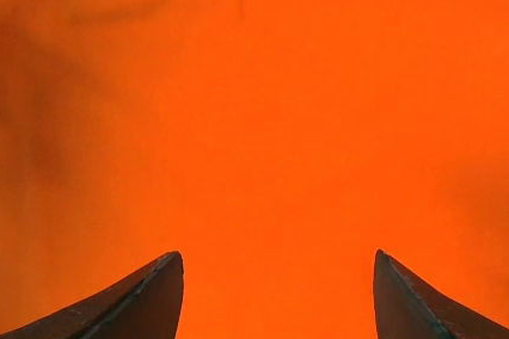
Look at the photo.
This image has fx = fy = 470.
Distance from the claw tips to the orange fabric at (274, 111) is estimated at 16.4 centimeters.
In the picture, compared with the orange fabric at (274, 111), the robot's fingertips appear lower.
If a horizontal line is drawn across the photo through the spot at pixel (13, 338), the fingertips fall above it.
